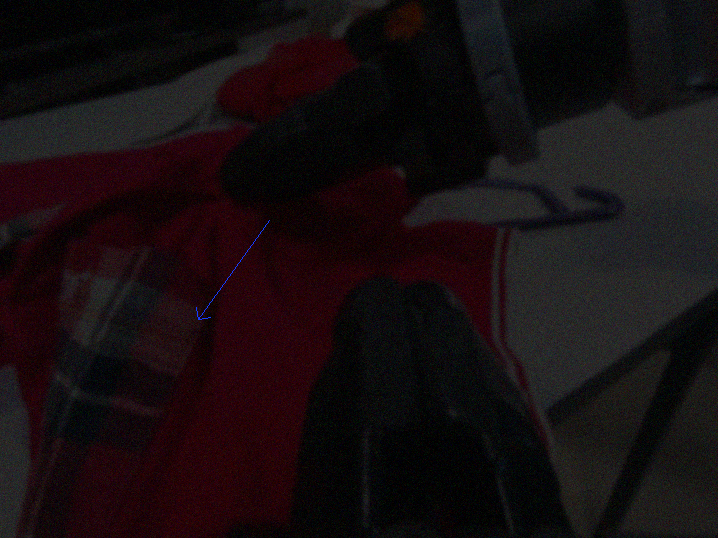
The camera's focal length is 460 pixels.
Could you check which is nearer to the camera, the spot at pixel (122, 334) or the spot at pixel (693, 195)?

spot at pixel (122, 334)

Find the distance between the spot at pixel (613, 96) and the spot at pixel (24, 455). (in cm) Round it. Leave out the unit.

24

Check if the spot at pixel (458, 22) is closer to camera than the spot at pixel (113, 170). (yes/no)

yes

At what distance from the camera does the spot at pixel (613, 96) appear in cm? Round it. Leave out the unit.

14

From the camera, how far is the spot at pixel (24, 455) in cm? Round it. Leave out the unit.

17

